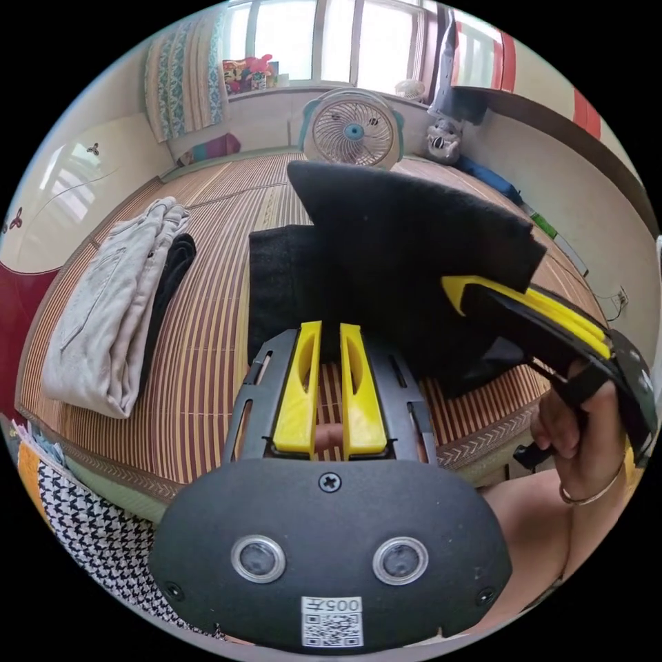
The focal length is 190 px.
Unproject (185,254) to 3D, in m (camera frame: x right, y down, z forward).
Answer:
(-0.283, -0.157, 0.286)

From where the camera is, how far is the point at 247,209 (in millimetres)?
416

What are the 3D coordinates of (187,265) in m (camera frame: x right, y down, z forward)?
(-0.282, -0.138, 0.298)

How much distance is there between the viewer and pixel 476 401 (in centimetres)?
22.1

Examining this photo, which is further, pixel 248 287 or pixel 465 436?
pixel 248 287

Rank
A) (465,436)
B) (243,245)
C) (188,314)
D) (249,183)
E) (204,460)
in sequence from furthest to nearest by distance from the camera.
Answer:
(249,183) > (243,245) > (188,314) > (465,436) > (204,460)

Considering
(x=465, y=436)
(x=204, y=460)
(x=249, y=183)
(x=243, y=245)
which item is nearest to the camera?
(x=204, y=460)

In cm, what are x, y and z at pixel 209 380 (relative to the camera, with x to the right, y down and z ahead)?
(-15.4, 5.5, 20.9)

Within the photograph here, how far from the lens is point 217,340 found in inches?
9.29

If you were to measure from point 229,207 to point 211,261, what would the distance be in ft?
0.853

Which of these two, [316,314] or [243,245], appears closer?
[316,314]

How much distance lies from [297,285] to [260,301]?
0.186ft

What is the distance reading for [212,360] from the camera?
221mm

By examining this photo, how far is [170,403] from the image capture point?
0.612ft

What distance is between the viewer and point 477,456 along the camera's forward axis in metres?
0.190

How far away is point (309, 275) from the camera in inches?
10.87

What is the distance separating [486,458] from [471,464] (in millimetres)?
31

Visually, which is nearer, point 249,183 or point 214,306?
point 214,306

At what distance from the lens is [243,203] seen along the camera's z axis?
1.437 ft

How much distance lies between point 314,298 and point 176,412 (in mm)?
236

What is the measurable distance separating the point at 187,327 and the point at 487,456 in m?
0.475

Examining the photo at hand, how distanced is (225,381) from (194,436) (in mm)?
79

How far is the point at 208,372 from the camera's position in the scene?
8.43 inches
